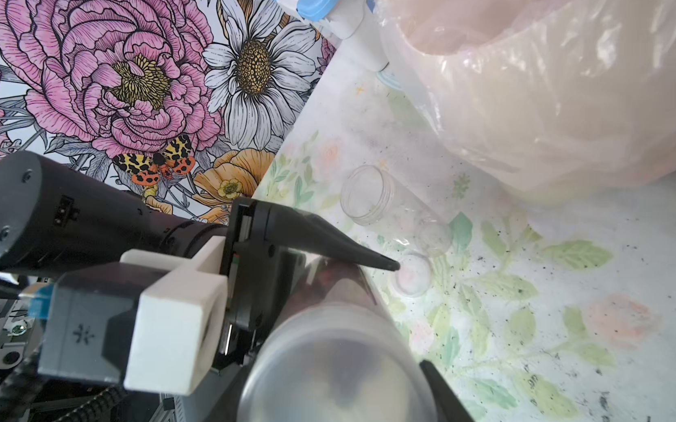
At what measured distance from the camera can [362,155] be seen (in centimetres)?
50.8

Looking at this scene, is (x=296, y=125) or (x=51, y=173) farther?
(x=296, y=125)

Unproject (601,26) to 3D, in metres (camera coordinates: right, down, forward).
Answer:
(0.085, -0.055, 0.092)

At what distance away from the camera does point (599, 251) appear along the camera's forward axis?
0.28m

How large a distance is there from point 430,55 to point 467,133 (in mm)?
41

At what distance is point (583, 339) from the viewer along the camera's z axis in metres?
0.26

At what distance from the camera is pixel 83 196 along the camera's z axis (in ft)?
0.43

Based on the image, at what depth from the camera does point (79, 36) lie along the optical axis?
444mm

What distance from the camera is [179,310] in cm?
7.8

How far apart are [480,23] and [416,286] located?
307 millimetres

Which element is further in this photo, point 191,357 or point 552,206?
point 552,206

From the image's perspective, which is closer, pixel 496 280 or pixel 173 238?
pixel 173 238

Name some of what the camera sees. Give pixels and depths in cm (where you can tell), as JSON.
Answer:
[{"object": "empty clear jar", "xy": [368, 195]}, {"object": "translucent lid", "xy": [335, 387]}, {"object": "loose lid", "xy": [412, 272], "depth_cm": 38.8}]

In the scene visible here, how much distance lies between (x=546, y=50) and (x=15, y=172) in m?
0.23

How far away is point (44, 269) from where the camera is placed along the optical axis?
0.13 m

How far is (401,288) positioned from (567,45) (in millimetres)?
335

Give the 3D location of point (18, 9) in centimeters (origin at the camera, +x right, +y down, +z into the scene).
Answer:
(-47.0, -27.7, 40.2)

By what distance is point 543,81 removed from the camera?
10.7 cm
